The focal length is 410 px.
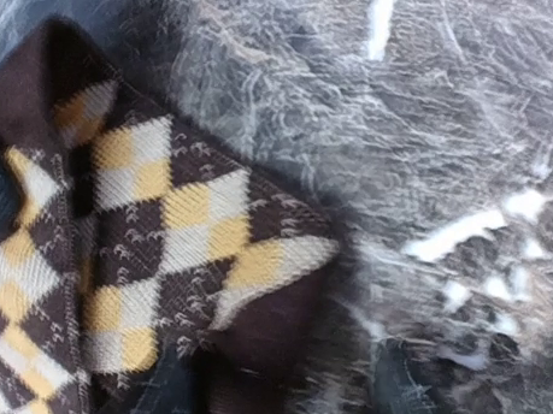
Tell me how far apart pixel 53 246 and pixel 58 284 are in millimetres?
11

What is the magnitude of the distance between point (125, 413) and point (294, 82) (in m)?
0.094

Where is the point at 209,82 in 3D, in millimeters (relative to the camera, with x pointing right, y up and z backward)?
(-21, 38, -122)

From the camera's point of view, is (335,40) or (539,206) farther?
(335,40)

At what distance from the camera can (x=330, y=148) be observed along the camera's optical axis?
4.27 inches

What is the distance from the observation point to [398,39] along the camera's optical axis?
108mm

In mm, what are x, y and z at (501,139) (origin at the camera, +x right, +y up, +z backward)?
(59, 17, -96)

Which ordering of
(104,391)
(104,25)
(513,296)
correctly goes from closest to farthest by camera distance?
1. (513,296)
2. (104,391)
3. (104,25)

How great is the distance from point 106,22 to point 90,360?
12.2 centimetres

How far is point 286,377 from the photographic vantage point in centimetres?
9.9

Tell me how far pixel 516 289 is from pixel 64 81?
5.56 inches

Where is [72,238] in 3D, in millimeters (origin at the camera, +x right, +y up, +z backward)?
(-61, -10, -113)

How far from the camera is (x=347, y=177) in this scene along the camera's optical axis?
0.106 metres

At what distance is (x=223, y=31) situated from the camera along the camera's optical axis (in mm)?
124

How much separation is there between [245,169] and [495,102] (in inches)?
2.80

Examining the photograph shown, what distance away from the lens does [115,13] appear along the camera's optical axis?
140 mm

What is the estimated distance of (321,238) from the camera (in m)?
0.094

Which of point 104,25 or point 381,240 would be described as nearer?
point 381,240

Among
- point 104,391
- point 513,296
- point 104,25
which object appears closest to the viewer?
point 513,296

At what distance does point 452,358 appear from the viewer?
9.2cm

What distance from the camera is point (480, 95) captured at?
10.0 cm

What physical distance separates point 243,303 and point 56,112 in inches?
3.19
